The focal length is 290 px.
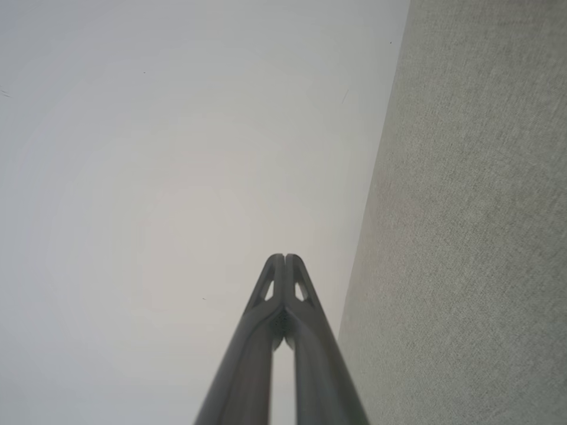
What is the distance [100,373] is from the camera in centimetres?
72.0

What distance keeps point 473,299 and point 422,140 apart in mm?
134

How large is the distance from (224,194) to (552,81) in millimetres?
493

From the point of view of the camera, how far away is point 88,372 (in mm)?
714

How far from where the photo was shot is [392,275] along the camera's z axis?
0.988 feet

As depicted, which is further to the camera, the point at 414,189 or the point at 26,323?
the point at 26,323

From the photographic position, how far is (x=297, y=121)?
0.532 m

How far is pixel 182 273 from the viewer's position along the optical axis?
61.9 centimetres

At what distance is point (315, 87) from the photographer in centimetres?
51.2

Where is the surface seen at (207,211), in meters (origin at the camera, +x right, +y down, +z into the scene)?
(-0.148, -0.001, 0.572)

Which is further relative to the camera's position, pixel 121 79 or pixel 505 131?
pixel 121 79

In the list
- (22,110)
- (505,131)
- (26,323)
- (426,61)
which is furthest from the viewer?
(26,323)

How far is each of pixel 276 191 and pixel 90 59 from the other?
37.0 centimetres

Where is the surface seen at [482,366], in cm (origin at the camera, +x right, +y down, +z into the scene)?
(11.9, 9.2, 17.2)

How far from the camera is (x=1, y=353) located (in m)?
0.659

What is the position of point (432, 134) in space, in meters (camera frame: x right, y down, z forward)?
(0.117, -0.061, 0.230)

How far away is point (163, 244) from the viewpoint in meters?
0.587

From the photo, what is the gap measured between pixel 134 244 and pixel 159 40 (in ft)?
1.217

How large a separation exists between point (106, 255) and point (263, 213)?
32.7 cm

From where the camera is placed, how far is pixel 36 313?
62.6 centimetres

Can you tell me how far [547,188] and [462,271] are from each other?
0.076m

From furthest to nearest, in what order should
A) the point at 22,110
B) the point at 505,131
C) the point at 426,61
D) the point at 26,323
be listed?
the point at 26,323
the point at 22,110
the point at 426,61
the point at 505,131

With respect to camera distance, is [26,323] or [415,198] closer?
[415,198]
